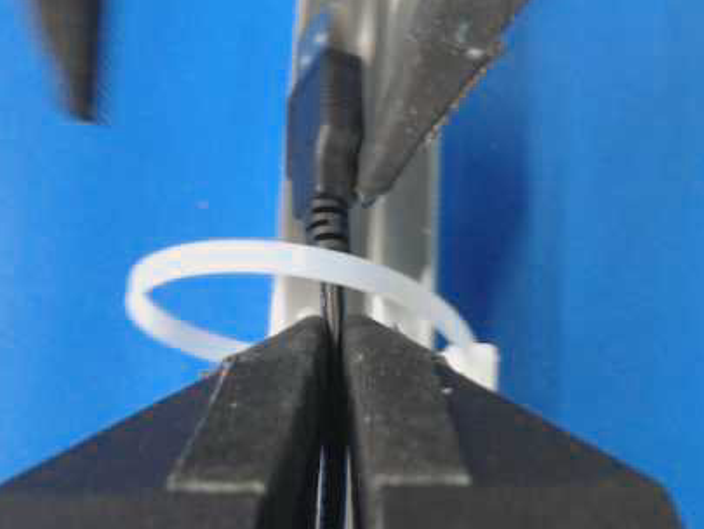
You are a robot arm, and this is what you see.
[INFO] camera range to the spot at (x=209, y=341) (centimetres): 18.4
[INFO] depth at the spot at (x=278, y=343) (centimetres): 13.9
[INFO] range to the spot at (x=214, y=455) (centimetres): 9.9
[INFO] the spot at (x=53, y=462) → the spot at (x=237, y=154) length (centimetres): 15.5
[INFO] the spot at (x=237, y=154) distance from viewpoint (centimetres): 24.7
